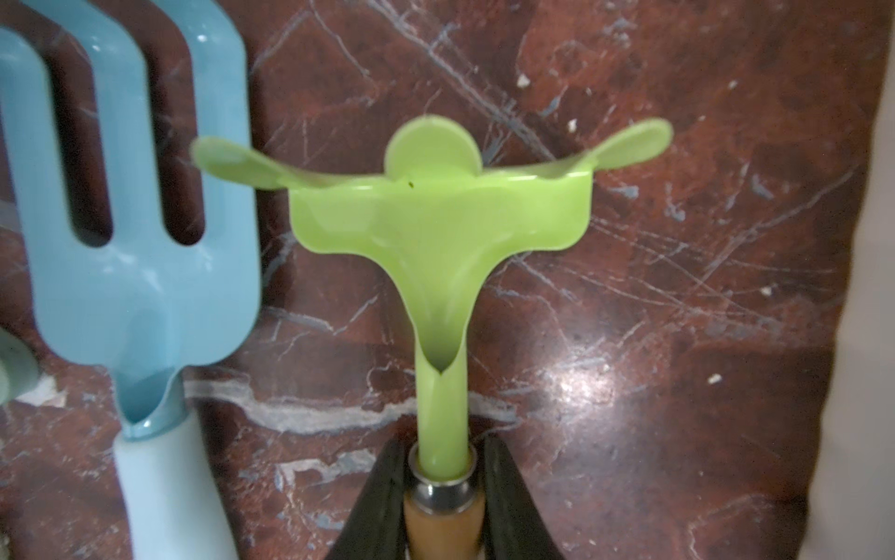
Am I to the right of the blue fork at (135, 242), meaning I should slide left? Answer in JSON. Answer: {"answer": true}
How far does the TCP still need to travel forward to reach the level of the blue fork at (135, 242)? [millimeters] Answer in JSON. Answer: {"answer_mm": 15}
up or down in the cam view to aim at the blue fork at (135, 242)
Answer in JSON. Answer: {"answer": "up"}
